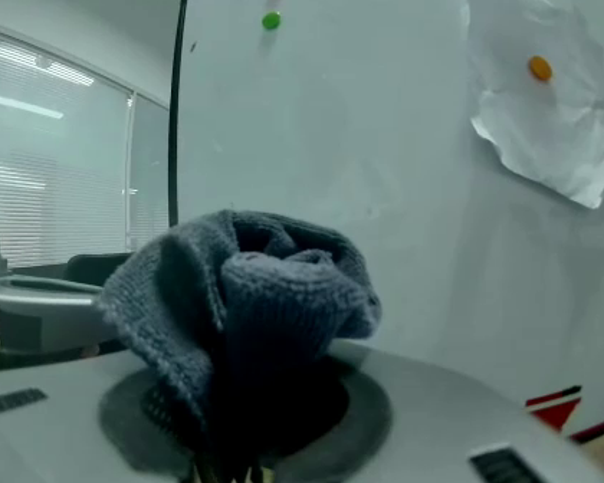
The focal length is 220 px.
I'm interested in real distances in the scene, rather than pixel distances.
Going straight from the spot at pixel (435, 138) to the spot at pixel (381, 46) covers 12.9 centimeters.
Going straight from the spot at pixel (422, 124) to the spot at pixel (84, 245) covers 171.2 centimeters.
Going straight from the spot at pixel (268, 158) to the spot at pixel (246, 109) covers 8.4 centimeters.
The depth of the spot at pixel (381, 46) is 20.6 centimeters.
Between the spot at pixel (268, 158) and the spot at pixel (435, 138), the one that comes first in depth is the spot at pixel (435, 138).
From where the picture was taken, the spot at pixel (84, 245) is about 96.9 centimeters away.
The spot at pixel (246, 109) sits 26.0 centimeters from the camera.
